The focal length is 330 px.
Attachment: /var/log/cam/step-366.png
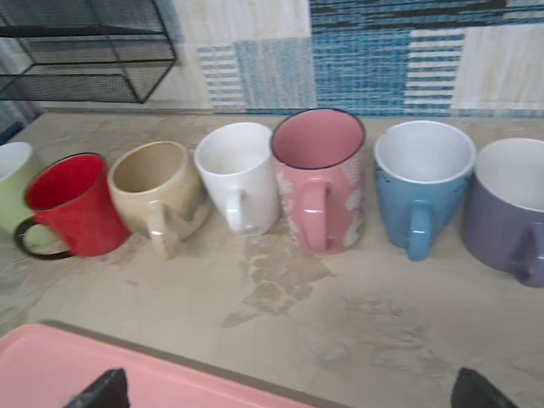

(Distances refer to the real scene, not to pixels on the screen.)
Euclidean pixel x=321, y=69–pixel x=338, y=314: 0.37 m
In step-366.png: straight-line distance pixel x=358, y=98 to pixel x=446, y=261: 0.30 m
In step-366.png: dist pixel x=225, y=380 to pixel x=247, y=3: 0.47 m
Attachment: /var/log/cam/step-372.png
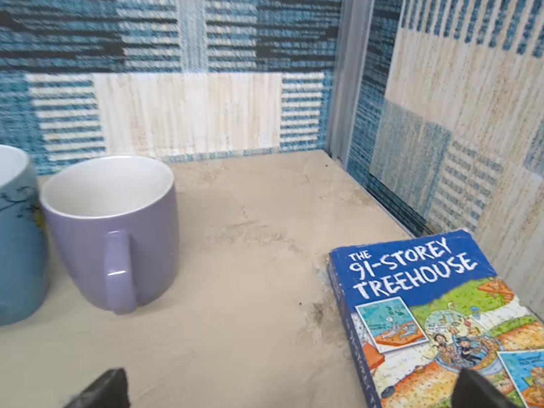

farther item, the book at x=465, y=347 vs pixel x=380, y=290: pixel x=380, y=290
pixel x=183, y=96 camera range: 0.48 m
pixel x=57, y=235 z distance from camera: 0.23 m
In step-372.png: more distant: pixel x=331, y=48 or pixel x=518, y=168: pixel x=331, y=48
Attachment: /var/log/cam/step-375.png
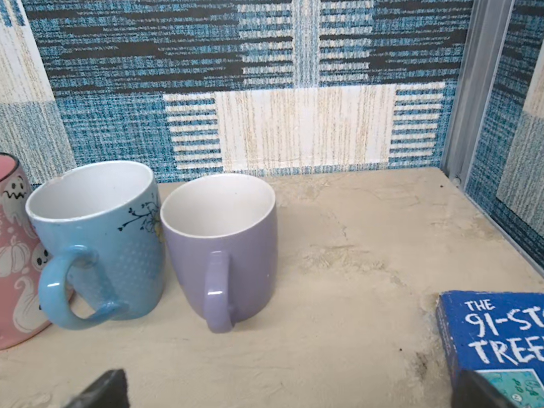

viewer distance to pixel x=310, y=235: 0.36 m
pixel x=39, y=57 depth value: 0.44 m
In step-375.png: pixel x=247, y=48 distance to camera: 0.44 m
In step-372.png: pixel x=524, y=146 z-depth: 0.29 m
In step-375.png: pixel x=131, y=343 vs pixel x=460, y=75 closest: pixel x=131, y=343
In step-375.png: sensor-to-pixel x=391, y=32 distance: 0.43 m
